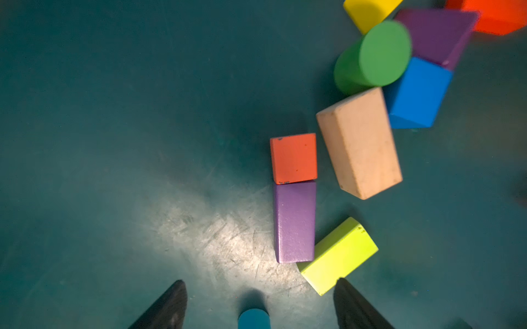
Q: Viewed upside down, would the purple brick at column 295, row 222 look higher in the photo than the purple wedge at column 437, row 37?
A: yes
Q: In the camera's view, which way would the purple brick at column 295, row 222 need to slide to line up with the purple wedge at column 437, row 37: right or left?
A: right
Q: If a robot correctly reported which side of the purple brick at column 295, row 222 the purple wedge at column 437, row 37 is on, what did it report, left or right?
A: right
